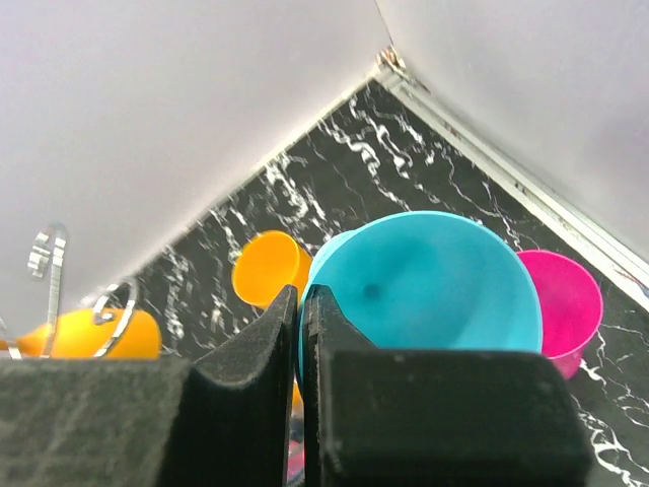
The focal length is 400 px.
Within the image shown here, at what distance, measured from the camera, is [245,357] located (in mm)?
78

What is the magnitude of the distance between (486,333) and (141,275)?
75.3 centimetres

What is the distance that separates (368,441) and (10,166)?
75.7cm

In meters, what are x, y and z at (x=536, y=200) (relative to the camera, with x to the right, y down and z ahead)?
(0.267, -0.059, 0.500)

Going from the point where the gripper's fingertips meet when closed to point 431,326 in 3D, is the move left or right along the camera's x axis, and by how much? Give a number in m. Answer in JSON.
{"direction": "right", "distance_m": 0.057}

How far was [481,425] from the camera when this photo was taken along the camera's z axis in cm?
3.0

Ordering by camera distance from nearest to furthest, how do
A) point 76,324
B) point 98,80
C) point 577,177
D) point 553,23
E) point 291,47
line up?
point 553,23, point 76,324, point 577,177, point 98,80, point 291,47

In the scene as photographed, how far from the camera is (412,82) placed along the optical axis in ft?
2.23

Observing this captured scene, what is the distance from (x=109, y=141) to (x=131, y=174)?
0.07 m

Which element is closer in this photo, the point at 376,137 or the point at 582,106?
the point at 582,106

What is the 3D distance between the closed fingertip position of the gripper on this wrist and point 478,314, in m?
0.08

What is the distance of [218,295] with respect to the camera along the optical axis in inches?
26.11

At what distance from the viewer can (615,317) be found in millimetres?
399

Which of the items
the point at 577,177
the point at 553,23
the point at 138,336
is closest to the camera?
the point at 553,23

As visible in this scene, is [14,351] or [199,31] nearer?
[14,351]

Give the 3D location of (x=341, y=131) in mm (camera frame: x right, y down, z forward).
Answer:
(28, -202, 696)

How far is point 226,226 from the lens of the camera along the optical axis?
0.73 meters

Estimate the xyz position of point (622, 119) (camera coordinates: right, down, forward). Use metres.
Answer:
(0.236, -0.102, 0.314)

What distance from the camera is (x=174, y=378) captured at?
0.108 ft

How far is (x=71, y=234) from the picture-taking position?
715 millimetres

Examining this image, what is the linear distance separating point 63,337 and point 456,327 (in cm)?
35.5

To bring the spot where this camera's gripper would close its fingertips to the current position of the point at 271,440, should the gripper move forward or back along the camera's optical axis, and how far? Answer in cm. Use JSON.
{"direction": "back", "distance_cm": 7.9}

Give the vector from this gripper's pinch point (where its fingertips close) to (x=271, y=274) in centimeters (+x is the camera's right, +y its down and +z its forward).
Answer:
(-5.5, 1.5, 32.0)

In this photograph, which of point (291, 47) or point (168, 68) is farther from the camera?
point (291, 47)

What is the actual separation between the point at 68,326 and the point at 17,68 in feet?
1.26

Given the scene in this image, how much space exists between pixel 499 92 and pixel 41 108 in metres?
0.62

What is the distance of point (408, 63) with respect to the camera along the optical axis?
68.8 cm
